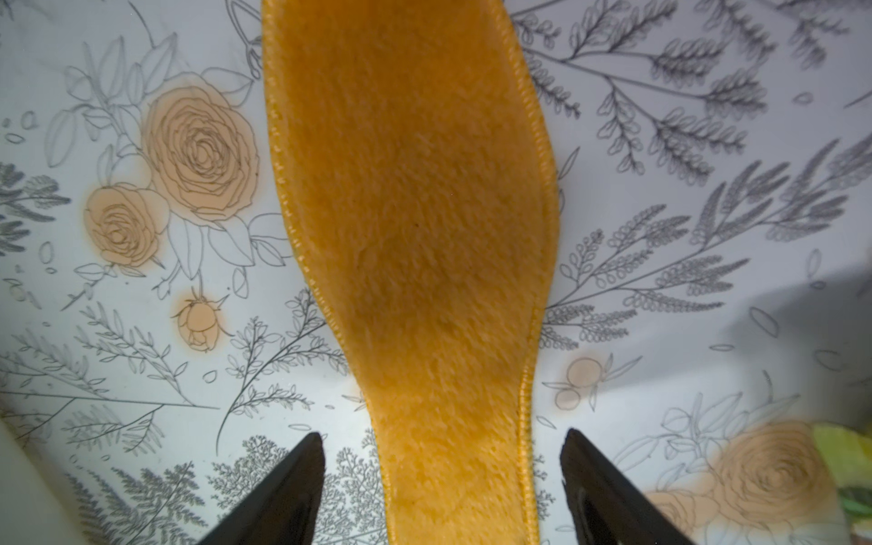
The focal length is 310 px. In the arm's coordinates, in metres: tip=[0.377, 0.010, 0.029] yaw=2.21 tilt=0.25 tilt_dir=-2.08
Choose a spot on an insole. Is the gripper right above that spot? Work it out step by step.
Insole: pixel (413, 161)
Spot straight below the gripper: (445, 418)
Gap right in the image ≈ -0.011 m
Gap up in the image ≈ 0.081 m
Image right, in the arm's axes = (cos(yaw), sin(yaw)) = (cos(2.21), sin(2.21)) = (-0.597, 0.803)
Image up, in the arm's axes = (-sin(yaw), cos(yaw)) = (-0.803, -0.597)
Move = gap right · image right + gap up · image up = -0.011 · (-0.597, 0.803) + 0.081 · (-0.803, -0.597) = (-0.058, -0.057) m
Target = tip + move = (0.377, 0.010) + (-0.058, -0.057) = (0.319, -0.047) m
Length of the move = √((-0.058)² + (-0.057)²) = 0.081 m
Lined up (within 0.02 m)? 0.081 ≥ 0.02, so no
